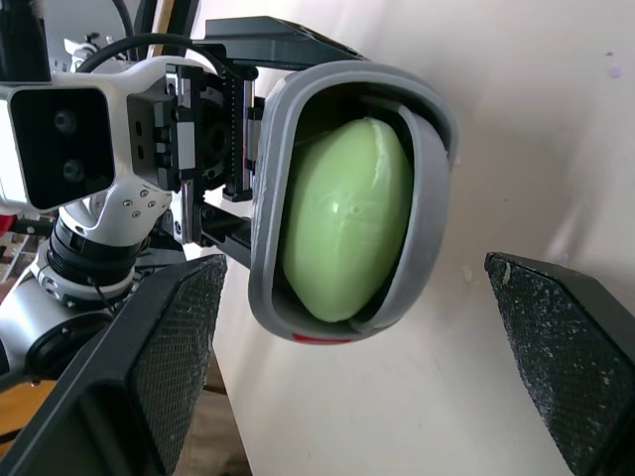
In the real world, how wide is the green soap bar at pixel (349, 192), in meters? I'd estimate 0.026 m.
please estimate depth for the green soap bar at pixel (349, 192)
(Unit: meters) The camera is 0.075 m from the green soap bar at pixel (349, 192).
